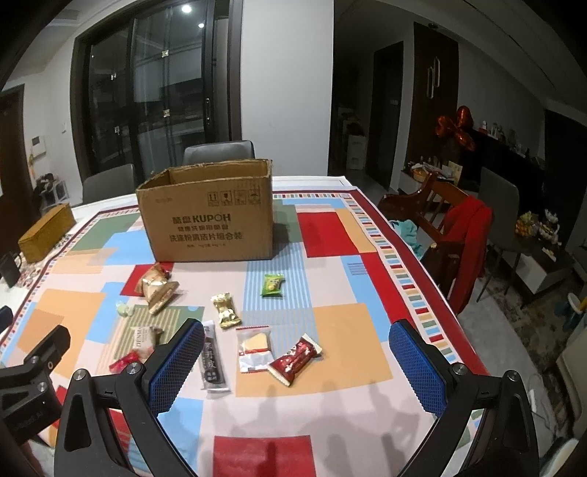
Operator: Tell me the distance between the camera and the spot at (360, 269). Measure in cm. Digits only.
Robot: 38.6
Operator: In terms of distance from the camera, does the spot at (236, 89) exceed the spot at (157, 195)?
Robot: yes
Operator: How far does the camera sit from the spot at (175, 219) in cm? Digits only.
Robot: 33.4
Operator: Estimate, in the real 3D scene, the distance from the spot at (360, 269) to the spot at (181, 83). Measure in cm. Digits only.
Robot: 171.4
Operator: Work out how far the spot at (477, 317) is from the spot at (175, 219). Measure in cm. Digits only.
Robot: 167.2
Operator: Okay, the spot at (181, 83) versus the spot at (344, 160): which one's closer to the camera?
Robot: spot at (181, 83)
